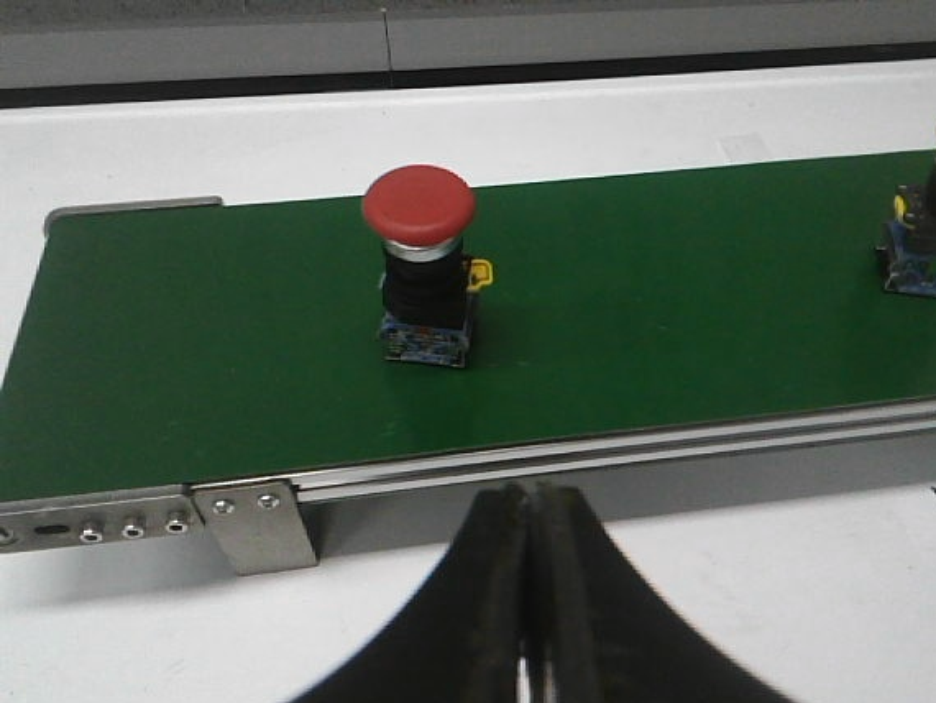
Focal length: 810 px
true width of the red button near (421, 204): 39mm
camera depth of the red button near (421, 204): 281mm
